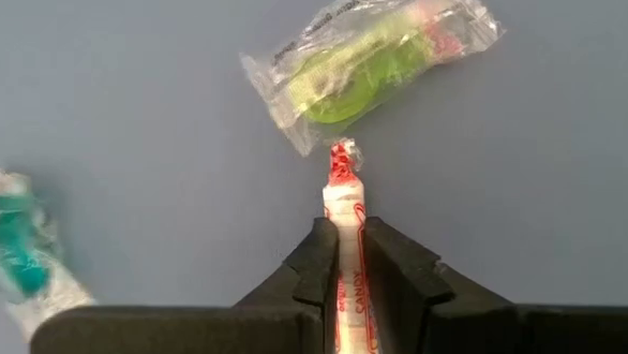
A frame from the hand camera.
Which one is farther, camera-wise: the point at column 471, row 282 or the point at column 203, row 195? the point at column 203, row 195
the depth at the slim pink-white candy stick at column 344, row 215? about 0.100 m
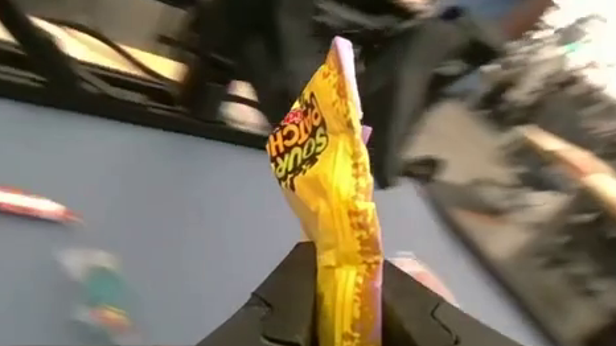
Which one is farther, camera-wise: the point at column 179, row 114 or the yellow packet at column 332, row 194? the point at column 179, row 114
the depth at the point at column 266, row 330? about 0.061 m
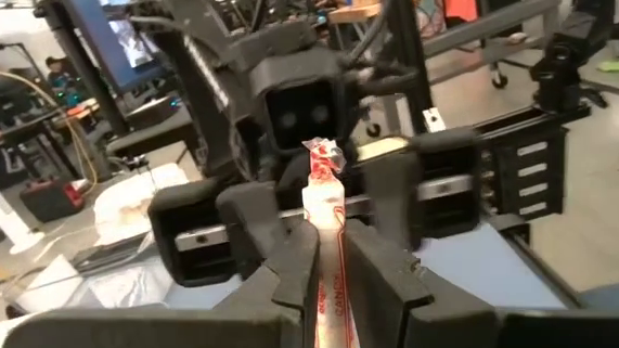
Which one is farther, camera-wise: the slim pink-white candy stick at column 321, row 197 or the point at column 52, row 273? the point at column 52, row 273
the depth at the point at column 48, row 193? about 3.505 m
